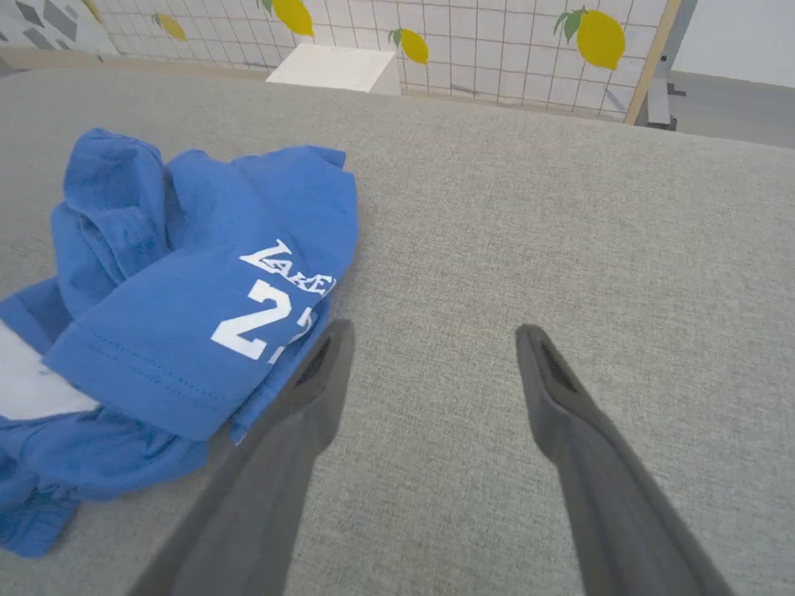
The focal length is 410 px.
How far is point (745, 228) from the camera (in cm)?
24.4
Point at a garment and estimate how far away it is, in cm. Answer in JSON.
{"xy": [162, 331], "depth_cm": 15.8}
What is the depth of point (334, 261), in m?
0.204
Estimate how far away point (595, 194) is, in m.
0.265
